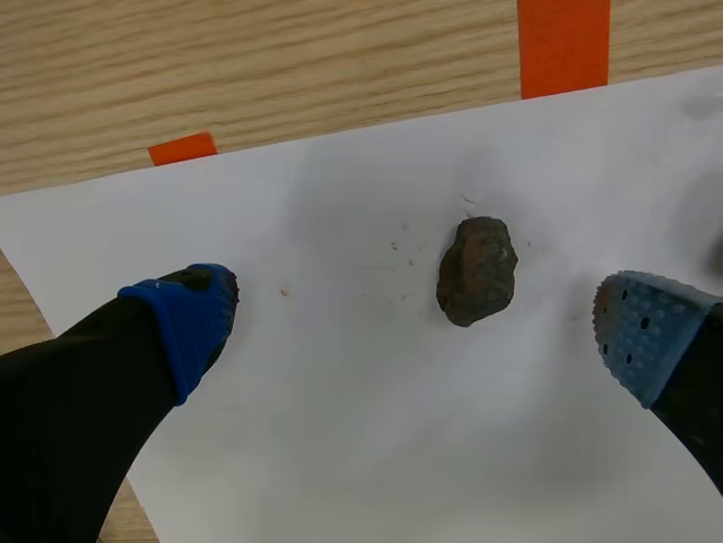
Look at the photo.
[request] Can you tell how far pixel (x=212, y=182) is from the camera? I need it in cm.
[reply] 13.0 cm.
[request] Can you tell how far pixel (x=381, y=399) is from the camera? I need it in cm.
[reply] 15.7 cm.
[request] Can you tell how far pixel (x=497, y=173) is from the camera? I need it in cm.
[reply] 12.1 cm.
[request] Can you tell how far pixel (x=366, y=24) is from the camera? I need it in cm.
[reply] 11.0 cm.
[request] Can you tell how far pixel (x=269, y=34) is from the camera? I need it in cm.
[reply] 11.3 cm.
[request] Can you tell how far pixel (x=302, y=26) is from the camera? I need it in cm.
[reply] 11.1 cm.
